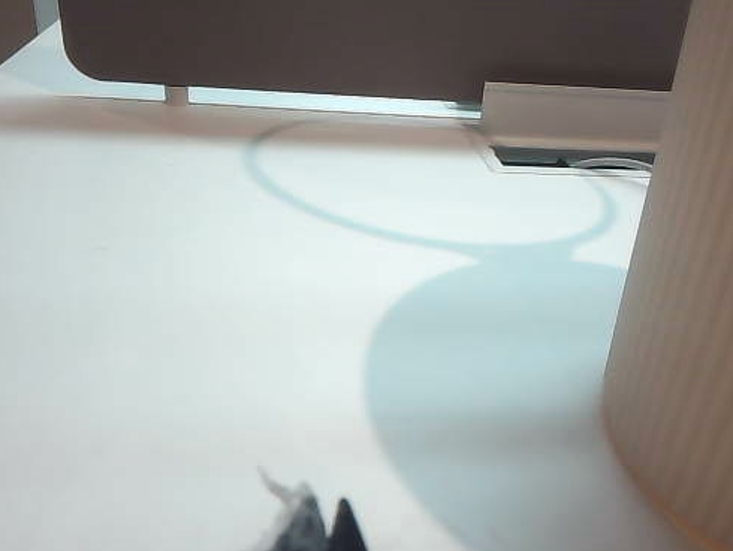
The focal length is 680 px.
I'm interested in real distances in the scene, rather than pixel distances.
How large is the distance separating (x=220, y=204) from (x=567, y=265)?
26.6cm

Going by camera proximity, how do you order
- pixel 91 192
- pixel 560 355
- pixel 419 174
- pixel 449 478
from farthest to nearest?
pixel 419 174
pixel 91 192
pixel 560 355
pixel 449 478

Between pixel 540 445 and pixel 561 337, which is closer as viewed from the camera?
pixel 540 445

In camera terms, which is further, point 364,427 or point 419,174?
point 419,174

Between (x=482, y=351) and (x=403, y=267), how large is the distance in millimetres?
100

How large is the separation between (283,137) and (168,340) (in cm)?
33.5

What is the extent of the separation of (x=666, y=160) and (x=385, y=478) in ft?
0.584

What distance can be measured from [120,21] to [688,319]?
602mm

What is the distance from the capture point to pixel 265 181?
570 millimetres

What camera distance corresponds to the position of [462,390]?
359 millimetres

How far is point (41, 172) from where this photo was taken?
1.806 ft

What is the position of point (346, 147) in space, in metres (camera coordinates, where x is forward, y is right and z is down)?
(0.656, -0.020, -0.124)

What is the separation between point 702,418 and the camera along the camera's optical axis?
264 millimetres

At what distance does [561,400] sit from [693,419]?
3.66 inches

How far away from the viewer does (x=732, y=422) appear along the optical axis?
0.253 metres

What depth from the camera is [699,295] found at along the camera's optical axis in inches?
9.96

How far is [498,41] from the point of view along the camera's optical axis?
27.99 inches

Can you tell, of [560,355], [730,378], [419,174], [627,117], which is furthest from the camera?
[627,117]

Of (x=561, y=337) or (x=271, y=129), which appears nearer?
(x=561, y=337)

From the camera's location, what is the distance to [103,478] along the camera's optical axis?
292 mm

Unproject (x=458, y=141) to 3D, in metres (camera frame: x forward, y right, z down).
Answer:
(0.694, 0.095, -0.139)

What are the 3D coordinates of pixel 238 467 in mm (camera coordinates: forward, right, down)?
(301, -55, 84)

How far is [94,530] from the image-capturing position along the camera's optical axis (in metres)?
0.270
